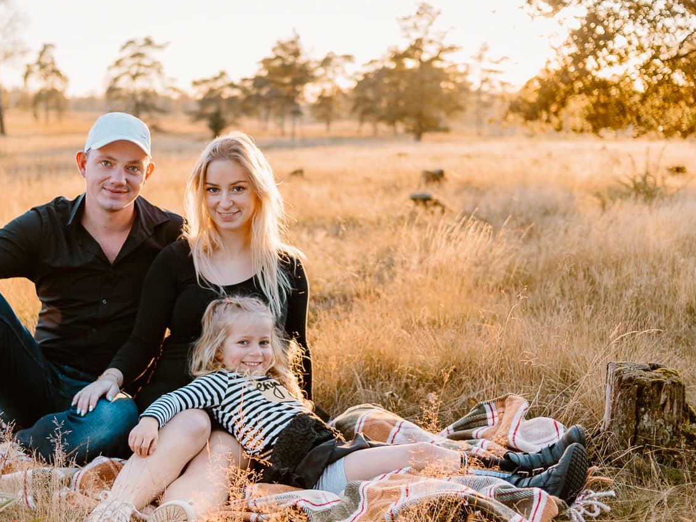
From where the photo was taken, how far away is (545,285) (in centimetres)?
566

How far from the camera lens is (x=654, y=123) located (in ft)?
48.4

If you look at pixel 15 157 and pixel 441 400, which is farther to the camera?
pixel 15 157

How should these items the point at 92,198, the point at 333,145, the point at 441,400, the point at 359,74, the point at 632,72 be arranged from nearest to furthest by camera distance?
the point at 92,198, the point at 441,400, the point at 632,72, the point at 333,145, the point at 359,74

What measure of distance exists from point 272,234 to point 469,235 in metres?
3.11

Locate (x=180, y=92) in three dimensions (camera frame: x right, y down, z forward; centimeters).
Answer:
(-1393, -1407, 5787)

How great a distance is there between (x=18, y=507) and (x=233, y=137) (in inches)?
72.3

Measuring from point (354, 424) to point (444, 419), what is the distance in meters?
0.65

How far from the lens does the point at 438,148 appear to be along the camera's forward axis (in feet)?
95.8

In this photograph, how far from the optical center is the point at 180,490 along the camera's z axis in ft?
8.94

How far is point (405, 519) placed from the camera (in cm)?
250

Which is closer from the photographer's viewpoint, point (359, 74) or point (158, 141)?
point (158, 141)

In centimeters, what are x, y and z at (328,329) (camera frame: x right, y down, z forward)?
(-14, 46, 476)

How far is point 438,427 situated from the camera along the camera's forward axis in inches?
148

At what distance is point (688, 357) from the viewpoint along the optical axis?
4.42 metres

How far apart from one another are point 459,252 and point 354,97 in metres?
46.9

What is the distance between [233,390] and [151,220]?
111 cm

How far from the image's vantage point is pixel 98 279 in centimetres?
336

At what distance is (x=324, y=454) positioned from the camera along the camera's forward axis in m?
2.98

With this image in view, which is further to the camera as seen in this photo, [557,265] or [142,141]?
[557,265]

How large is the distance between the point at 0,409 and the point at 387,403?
1986mm

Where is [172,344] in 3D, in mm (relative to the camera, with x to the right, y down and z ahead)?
(-837, 398, 3319)

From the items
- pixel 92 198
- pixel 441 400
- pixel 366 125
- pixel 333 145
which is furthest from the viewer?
pixel 366 125
